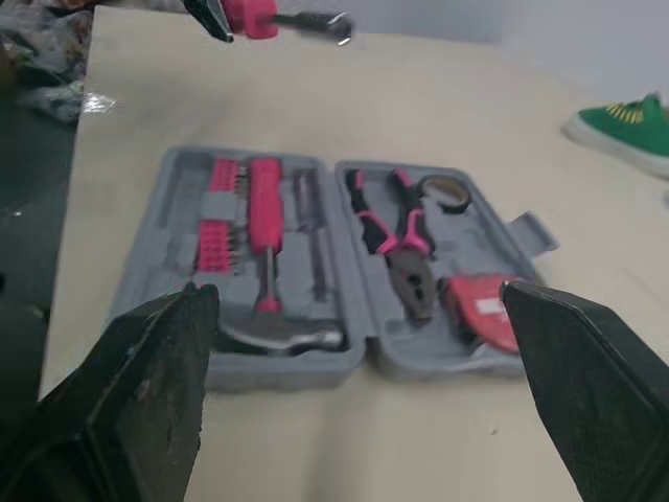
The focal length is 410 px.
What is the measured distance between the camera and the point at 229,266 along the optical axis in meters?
0.233

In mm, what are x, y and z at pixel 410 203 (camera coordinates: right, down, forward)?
(57, -38, 309)

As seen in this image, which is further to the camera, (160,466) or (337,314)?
(337,314)

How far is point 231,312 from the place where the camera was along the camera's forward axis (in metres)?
0.208

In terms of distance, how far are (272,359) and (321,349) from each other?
0.027 meters

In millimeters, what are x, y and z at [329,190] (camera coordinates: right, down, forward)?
(-4, -46, 300)

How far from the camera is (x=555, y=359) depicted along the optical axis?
0.076m

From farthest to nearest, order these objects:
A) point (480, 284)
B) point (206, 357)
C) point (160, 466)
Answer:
point (480, 284)
point (206, 357)
point (160, 466)

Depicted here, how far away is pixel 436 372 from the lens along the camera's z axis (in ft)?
0.685

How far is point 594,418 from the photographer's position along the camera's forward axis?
0.215 feet

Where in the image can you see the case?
(157,292)

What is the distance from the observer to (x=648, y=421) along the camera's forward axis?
56 millimetres

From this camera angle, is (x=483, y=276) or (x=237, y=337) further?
(x=483, y=276)

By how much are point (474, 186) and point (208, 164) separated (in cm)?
22.0

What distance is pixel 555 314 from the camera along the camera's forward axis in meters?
0.077

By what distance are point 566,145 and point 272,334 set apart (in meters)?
0.504

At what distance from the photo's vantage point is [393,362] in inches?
7.97

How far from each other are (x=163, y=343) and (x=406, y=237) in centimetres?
21.9
